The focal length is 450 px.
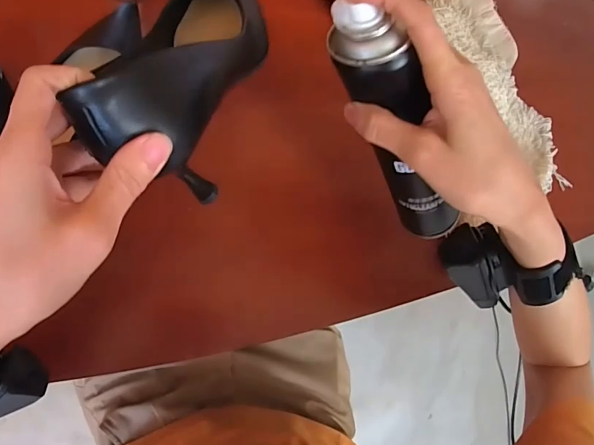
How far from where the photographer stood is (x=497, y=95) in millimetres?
457

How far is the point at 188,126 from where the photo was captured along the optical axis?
21.1 cm

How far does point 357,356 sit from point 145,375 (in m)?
0.74

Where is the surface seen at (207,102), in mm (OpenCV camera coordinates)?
(-44, -62, 222)

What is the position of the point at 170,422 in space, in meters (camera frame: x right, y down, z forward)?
(-0.133, 0.229, 0.457)

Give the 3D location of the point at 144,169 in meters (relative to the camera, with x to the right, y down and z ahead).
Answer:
(-0.063, -0.023, 0.178)

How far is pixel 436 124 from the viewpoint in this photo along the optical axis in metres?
0.22

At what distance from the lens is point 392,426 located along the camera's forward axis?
45.36 inches

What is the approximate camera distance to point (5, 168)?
0.14 meters

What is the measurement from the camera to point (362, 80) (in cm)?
23.0

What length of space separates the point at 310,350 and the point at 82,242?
1.478 feet

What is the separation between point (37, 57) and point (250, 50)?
0.23m

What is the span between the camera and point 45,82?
0.15m

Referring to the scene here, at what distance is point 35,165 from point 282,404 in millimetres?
458

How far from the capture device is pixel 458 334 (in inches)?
48.72

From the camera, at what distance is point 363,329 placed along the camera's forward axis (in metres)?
1.13
